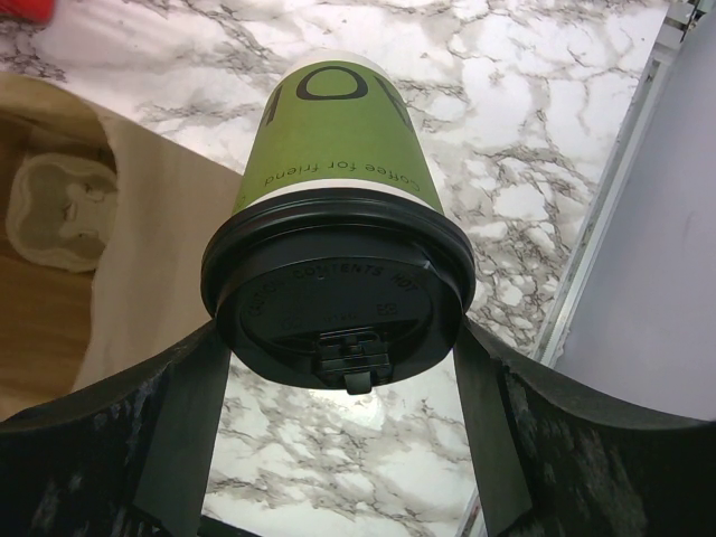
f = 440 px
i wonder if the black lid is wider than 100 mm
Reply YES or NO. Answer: NO
